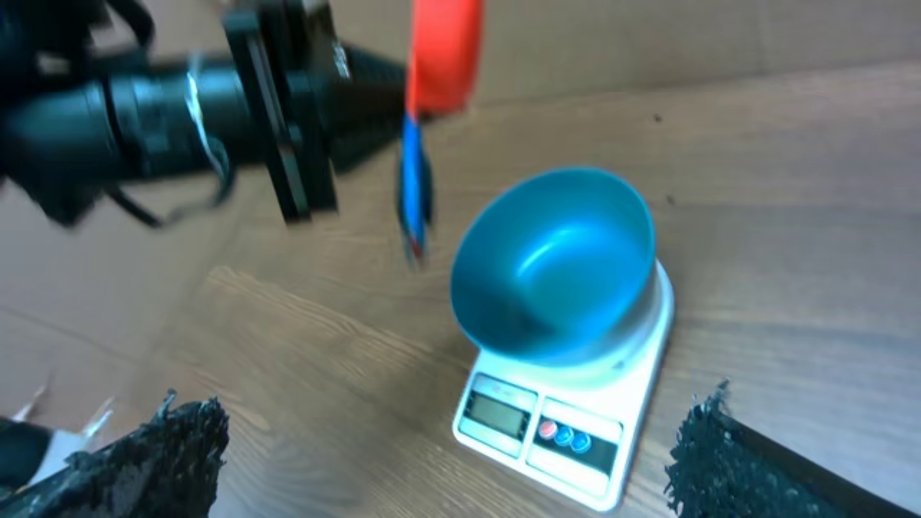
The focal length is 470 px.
### In this picture, how far from the camera is the blue bowl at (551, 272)?
Somewhere near 0.422 m.

### How far is the blue bowl displaced sideways from the gripper fingers?
0.083 m to the right, approximately.

### Does the TCP fall short of the white scale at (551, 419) after 0.09 m along its heading? True or false?
True.

